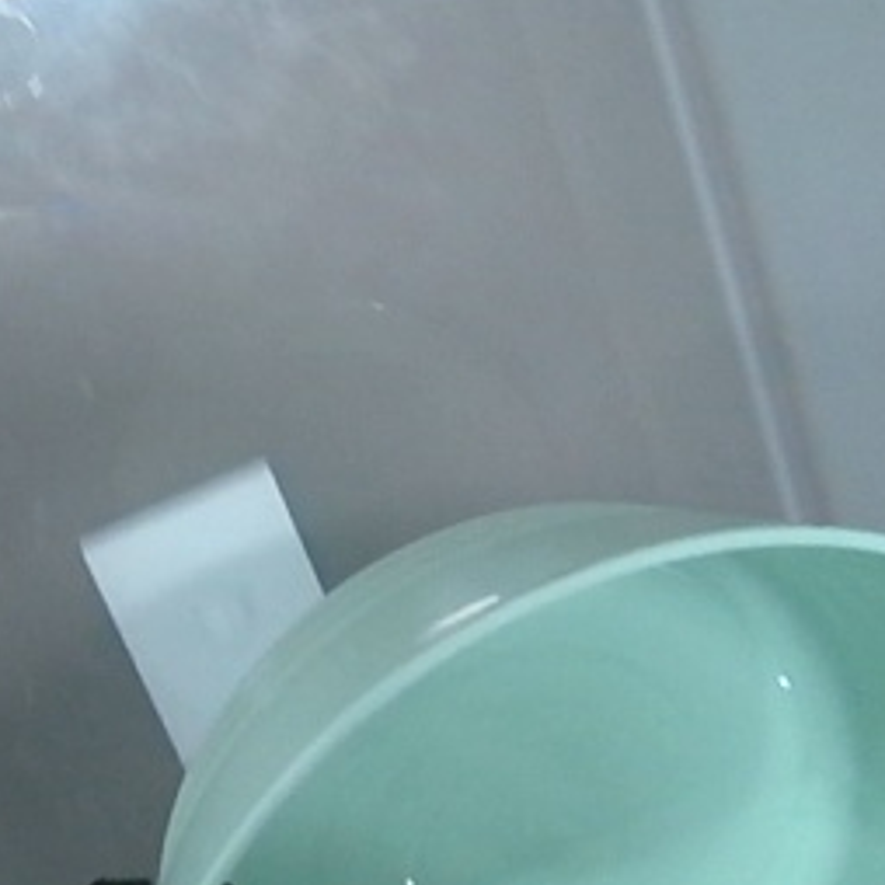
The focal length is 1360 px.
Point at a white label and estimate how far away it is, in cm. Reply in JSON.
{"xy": [207, 587], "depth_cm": 23.0}
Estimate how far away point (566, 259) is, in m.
0.23
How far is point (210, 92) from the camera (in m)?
0.22
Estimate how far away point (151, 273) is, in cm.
22.1
